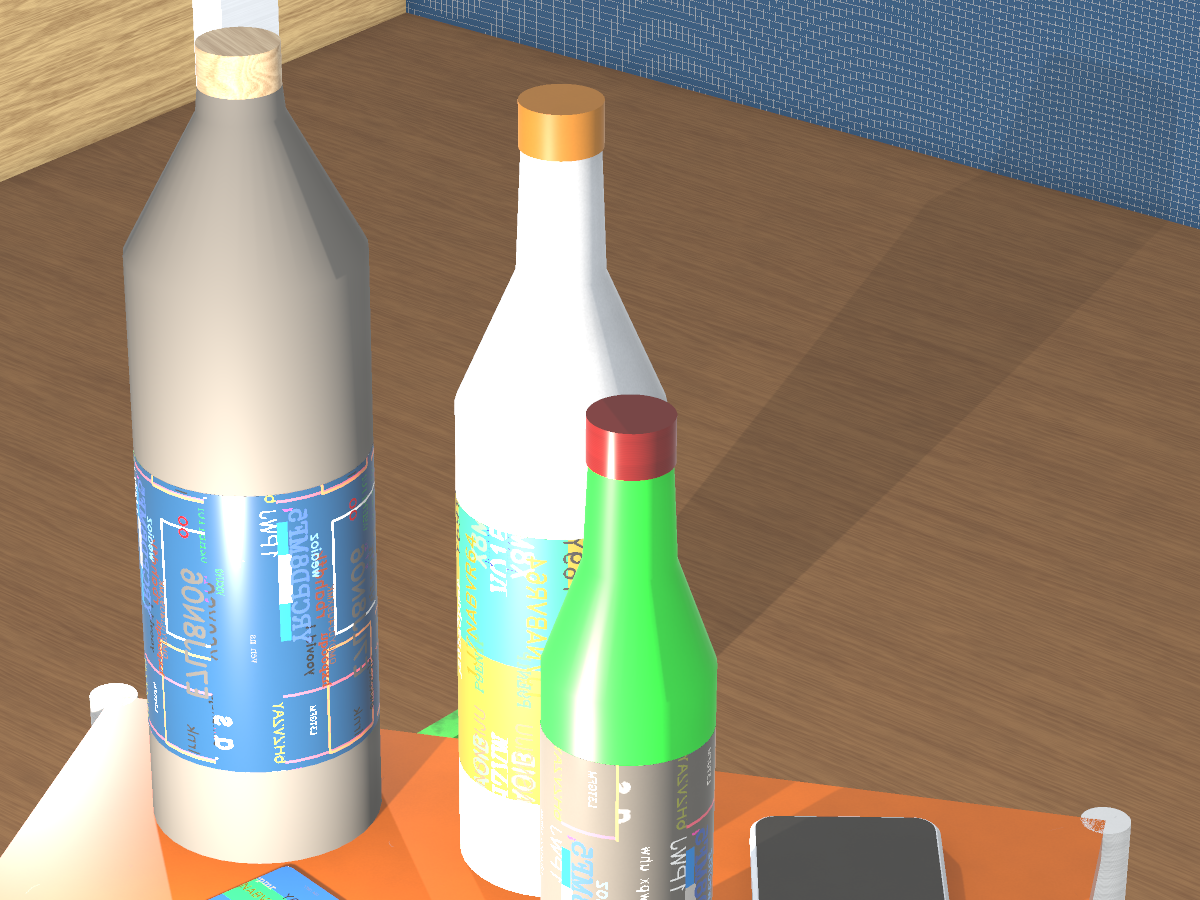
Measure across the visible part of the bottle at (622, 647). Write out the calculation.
Real span ≈ 5.6 cm
Edge pixels: (545, 647), (711, 647)
Span in the image = 711 − 545 = 166 px
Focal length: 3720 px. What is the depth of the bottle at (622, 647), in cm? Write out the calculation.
Distance = focal length × real span ÷ span in the image = 3720 × 5.6 ÷ 166 = 125.5 cm
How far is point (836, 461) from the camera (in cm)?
440.0
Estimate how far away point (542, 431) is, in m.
1.30
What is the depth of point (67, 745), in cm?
380.8
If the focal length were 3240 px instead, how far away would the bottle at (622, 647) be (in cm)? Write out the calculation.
Distance = focal length × real span ÷ span in the image = 3240 × 5.6 ÷ 166 = 109.3 cm
